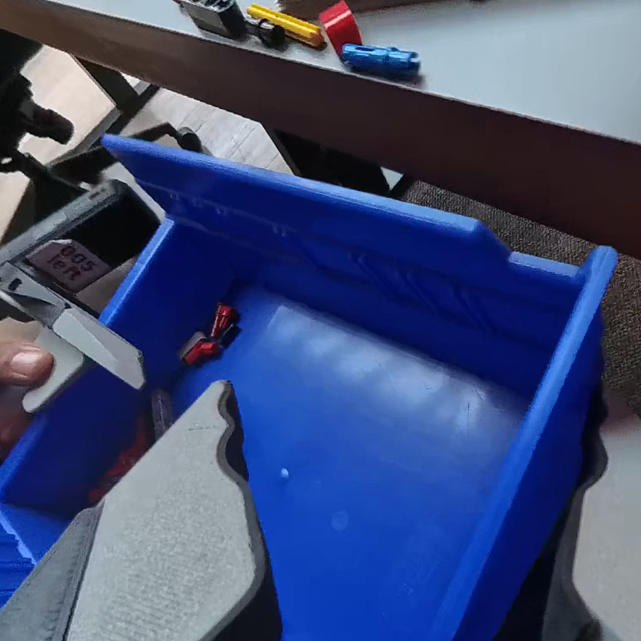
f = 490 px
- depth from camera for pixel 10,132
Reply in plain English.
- In this image, the depth of pixel 10,132 is roughly 135.2cm.
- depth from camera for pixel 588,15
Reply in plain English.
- In this image, the depth of pixel 588,15 is roughly 11.8cm.
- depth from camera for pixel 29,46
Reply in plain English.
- In this image, the depth of pixel 29,46 is roughly 132.9cm.
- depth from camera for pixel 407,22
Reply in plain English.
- In this image, the depth of pixel 407,22 is roughly 15.1cm.
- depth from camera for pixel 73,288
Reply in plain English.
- In this image, the depth of pixel 73,288 is roughly 39.4cm.
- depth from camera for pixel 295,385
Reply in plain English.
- In this image, the depth of pixel 295,385 is roughly 25.4cm.
